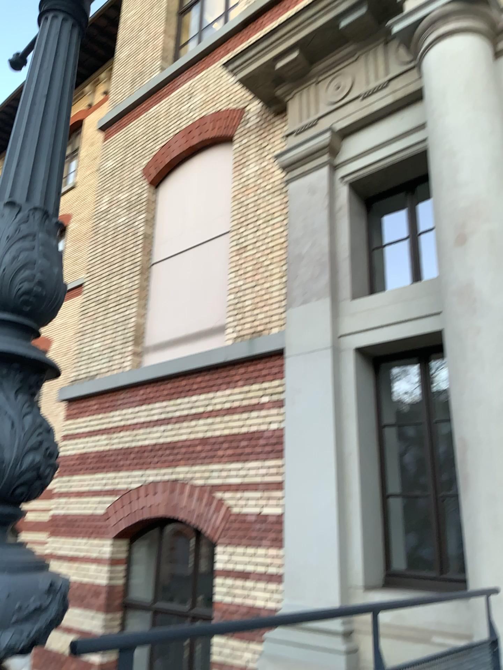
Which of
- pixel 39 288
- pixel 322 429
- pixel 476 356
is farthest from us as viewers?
pixel 322 429

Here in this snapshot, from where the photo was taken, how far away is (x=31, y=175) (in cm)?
125

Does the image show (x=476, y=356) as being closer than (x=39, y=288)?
No

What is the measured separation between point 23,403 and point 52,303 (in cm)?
25

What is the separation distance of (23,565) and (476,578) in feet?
9.14

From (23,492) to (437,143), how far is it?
3819 millimetres

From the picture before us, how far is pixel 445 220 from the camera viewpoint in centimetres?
376

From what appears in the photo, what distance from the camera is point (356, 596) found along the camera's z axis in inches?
168

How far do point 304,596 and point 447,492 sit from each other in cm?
142

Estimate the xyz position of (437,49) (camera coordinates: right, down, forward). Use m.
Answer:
(1.42, -2.11, 4.23)

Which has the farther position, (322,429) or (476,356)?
(322,429)

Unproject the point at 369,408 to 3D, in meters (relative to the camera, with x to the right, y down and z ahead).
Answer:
(1.05, 0.71, 4.91)

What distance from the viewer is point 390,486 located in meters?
4.72

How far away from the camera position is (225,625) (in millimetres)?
1356

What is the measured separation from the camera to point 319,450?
4.79m

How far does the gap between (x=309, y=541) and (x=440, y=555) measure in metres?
1.02

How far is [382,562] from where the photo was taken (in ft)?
14.9

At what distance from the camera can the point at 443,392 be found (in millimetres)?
4688

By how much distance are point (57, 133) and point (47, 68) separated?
0.21m

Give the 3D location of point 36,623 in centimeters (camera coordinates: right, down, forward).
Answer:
(-36, 50, 94)

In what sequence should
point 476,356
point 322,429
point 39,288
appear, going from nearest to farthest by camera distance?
point 39,288, point 476,356, point 322,429

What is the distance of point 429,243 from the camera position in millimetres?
4824
